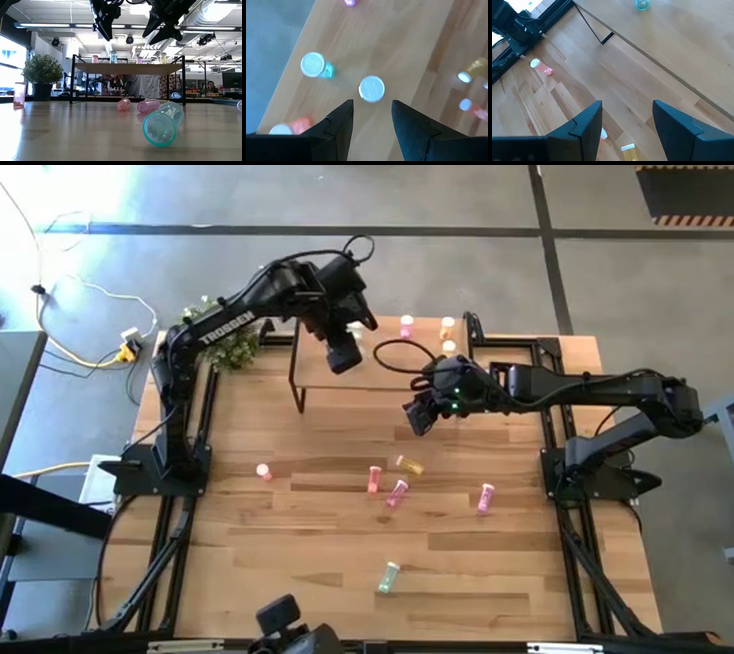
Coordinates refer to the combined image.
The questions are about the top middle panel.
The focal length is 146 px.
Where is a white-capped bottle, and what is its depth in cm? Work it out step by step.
Location: (372, 88)
Edge pixels: (371, 75), (371, 102)
Size in the image = 102 − 75 = 27 px
Real size ≈ 2.8 cm
Distance from the camera = focal length × real size / size in the image = 146 × 2.8 / 27 = 15.1 cm
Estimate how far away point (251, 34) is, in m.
1.276
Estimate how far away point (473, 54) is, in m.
0.342
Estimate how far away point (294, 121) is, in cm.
21.7
